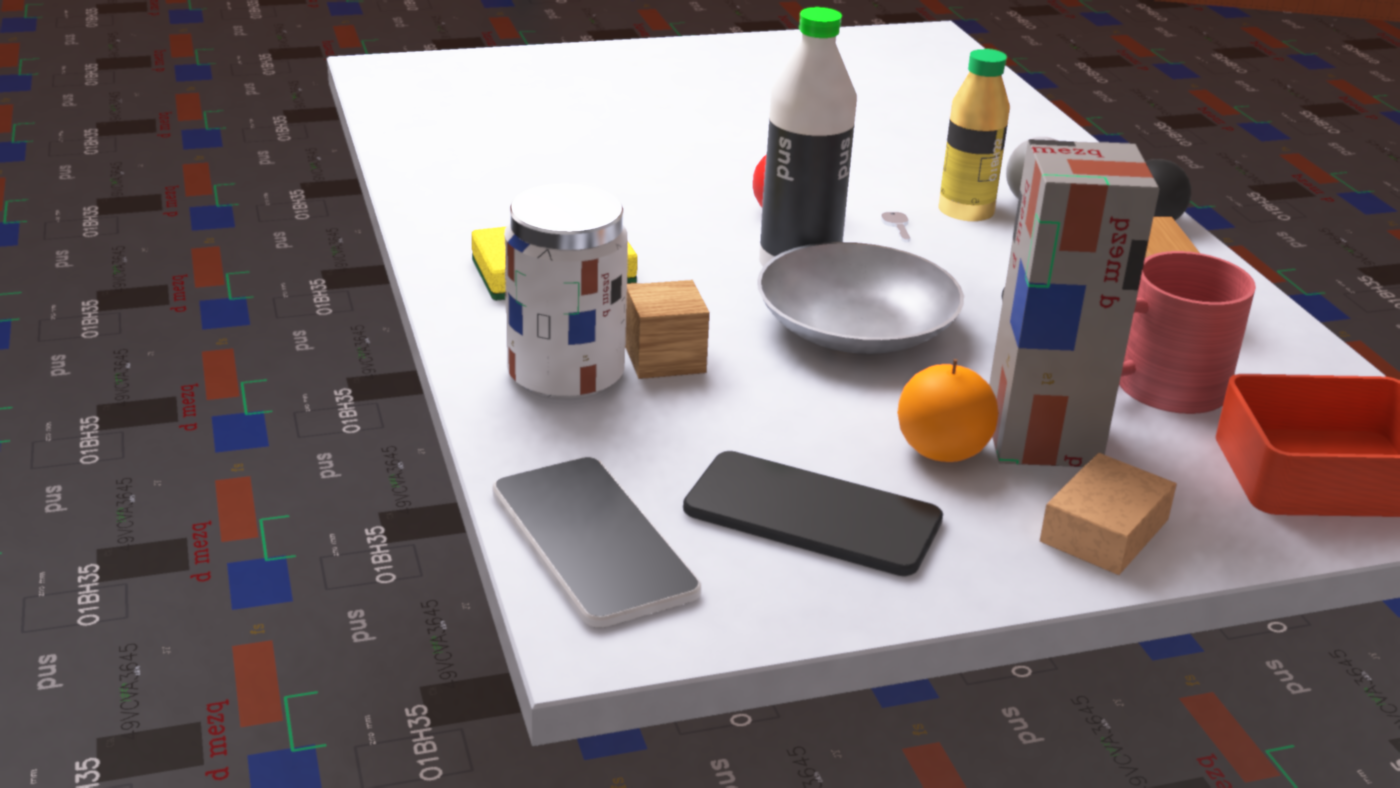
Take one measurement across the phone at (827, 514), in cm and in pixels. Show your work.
Actual span ≈ 15.2 cm
Endpoints: (698, 479), (930, 543)
Apparent span = √((930 - 698)² + (543 - 479)²) = 241 px
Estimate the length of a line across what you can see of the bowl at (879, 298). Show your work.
Actual span ≈ 14.9 cm
Endpoints: (762, 298), (963, 298)
Apparent span = 963 - 762 = 201 px
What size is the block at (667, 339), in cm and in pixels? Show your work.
Actual span ≈ 6.7 cm
Endpoints: (663, 281), (670, 375)
Apparent span = √((670 - 663)² + (375 - 281)²) = 94 px
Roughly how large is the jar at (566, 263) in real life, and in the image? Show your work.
Actual span ≈ 14.4 cm
Endpoints: (566, 184), (566, 398)
Apparent span = 398 - 184 = 214 px
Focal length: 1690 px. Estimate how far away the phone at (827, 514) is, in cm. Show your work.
Distance from the camera = focal length · actual span / apparent span = 1690 · 15.2 / 241 = 106.6 cm
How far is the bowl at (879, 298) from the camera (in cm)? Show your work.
Distance from the camera = focal length · actual span / apparent span = 1690 · 14.9 / 201 = 125.3 cm
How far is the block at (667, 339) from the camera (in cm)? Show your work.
Distance from the camera = focal length · actual span / apparent span = 1690 · 6.7 / 94 = 120.5 cm
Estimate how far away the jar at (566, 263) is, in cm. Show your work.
Distance from the camera = focal length · actual span / apparent span = 1690 · 14.4 / 214 = 113.7 cm
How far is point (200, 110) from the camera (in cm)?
359.1
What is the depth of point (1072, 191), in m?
1.013
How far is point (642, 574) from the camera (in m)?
0.983
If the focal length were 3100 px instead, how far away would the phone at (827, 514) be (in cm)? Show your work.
Distance from the camera = focal length · actual span / apparent span = 3100 · 15.2 / 241 = 195.5 cm
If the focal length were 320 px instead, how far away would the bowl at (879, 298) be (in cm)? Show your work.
Distance from the camera = focal length · actual span / apparent span = 320 · 14.9 / 201 = 23.7 cm
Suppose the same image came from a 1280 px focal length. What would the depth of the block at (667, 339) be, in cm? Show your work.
Distance from the camera = focal length · actual span / apparent span = 1280 · 6.7 / 94 = 91.2 cm
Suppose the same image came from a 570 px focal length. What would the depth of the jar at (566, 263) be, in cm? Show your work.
Distance from the camera = focal length · actual span / apparent span = 570 · 14.4 / 214 = 38.4 cm
